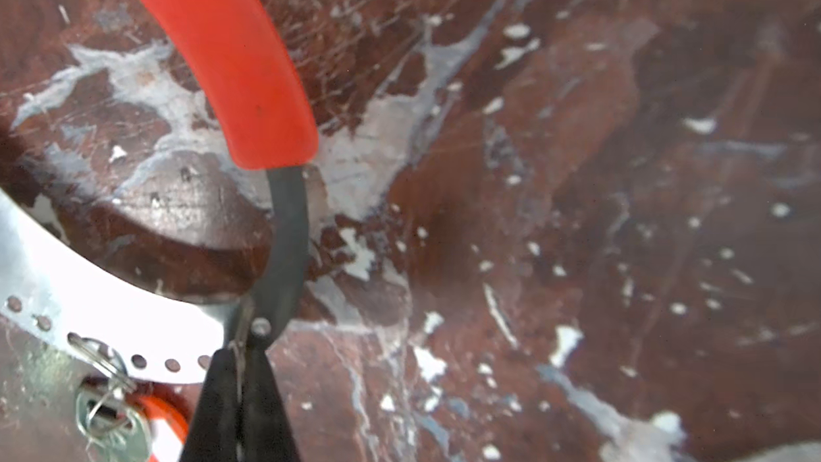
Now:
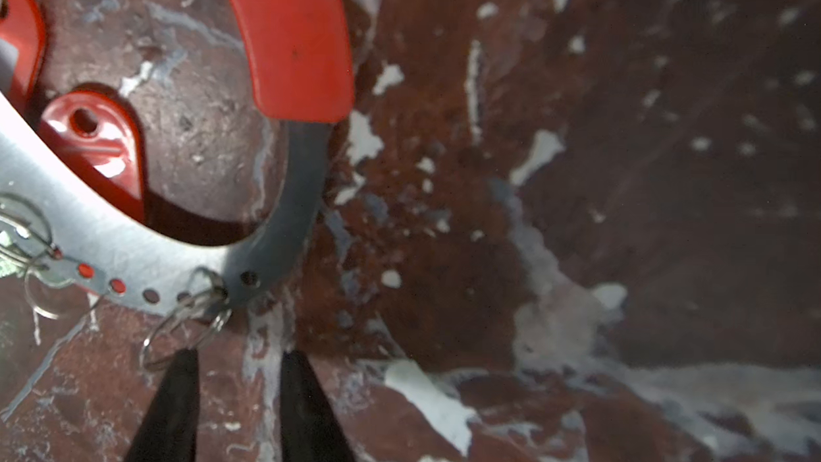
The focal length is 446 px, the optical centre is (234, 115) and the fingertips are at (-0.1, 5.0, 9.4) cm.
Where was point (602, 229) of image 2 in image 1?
[638, 379]
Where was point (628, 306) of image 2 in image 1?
[685, 426]
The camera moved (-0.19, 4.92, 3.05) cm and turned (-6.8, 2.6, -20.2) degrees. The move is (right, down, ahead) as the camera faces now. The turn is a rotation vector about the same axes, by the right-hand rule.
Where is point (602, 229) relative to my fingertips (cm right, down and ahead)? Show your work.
Same point in image 1: (638, 379)
Lens distortion: small
Without the rotation = (638, 379) rotated by (6.8, -2.6, 20.2) degrees = (482, 410)
Parallax in y = 410 - 229 = 181 px
Pixels from centre = 410 - 115 = 295 px
Depth = (focal length * move down - pixels from centre * move ahead) / parallax = (446 * 4.92 - 295 * 3.05) / 181 = (2194.32 - 899.75) / 181 = 1294.57 / 181 = 7.2 cm
Right of the camera = (x - centre x) * depth / focal length = (602 - 234) * 7.2 / 446 = 5.9 cm
Down from the camera = (y - centre y) * depth / focal length = (229 - 115) * 7.2 / 446 = 1.8 cm
From the fingertips = (right, down, depth) - fingertips = (5.9, 1.8, 7.2) - (-0.1, 5.0, 9.4) = (6.0, -3.2, -2.2) cm
Between the fingers? no
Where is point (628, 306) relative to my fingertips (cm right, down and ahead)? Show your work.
Same point in image 1: (685, 426)
Lens distortion: small
Without the rotation = (685, 426) rotated by (6.8, -2.6, 20.2) degrees = (503, 458)
Parallax in y = 458 - 306 = 152 px
Pixels from centre = 458 - 115 = 343 px
Depth = (focal length * move down - pixels from centre * move ahead) / parallax = (446 * 4.92 - 343 * 3.05) / 152 = (2194.32 - 1046.15) / 152 = 1148.17 / 152 = 7.6 cm
Right of the camera ~ 6.8 cm
Down from the camera ~ 3.0 cm
From the fingertips = (right, down, depth) - fingertips = (6.8, 3.0, 7.6) - (-0.1, 5.0, 9.4) = (6.9, -2.0, -1.8) cm
Between the fingers? no
